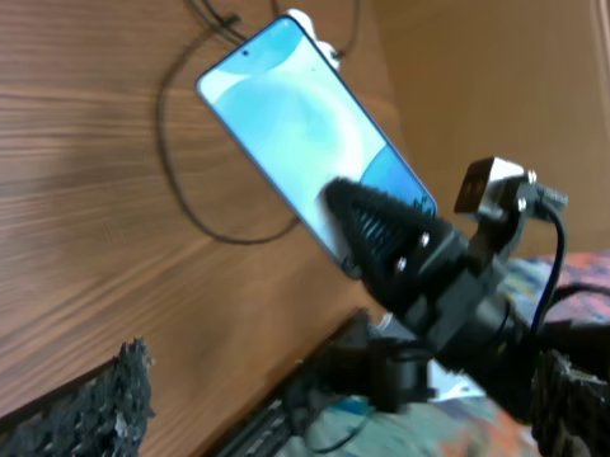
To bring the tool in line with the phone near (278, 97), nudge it left.
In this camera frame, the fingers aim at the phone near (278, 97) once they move up.
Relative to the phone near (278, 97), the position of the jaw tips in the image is lower.
